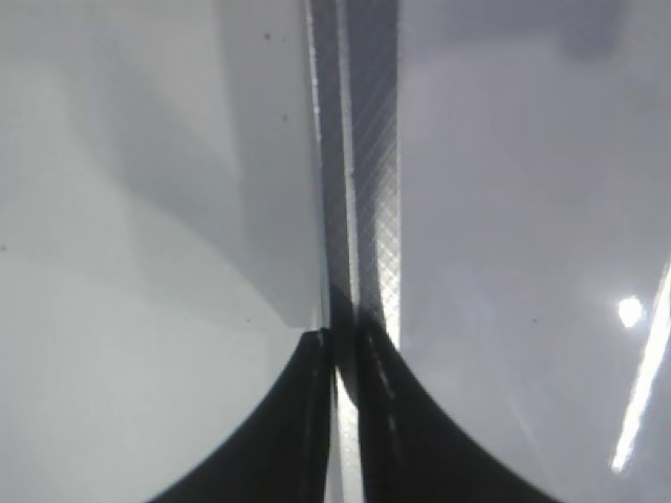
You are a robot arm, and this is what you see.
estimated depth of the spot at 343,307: 0.122 m.
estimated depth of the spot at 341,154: 0.106 m.
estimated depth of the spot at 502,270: 0.124 m.
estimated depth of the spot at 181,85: 0.095 m.
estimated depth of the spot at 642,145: 0.113 m.
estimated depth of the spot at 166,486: 0.143 m.
